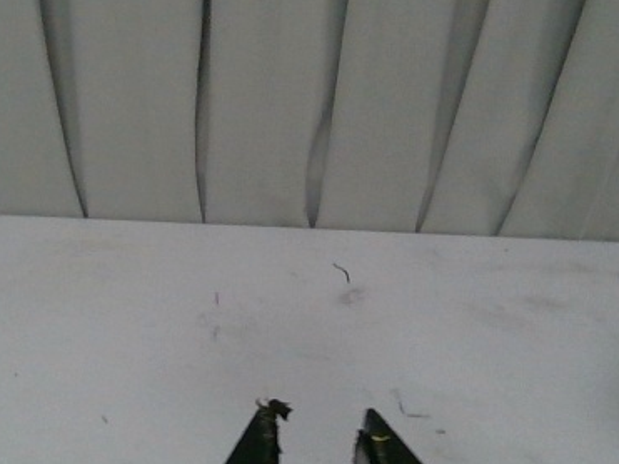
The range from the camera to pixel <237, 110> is 24.5 inches.
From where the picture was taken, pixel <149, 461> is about 16.1 inches away.
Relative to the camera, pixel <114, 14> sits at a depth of 22.1 inches.
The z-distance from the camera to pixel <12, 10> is 21.6 inches.
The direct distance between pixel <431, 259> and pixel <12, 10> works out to 17.5 inches.
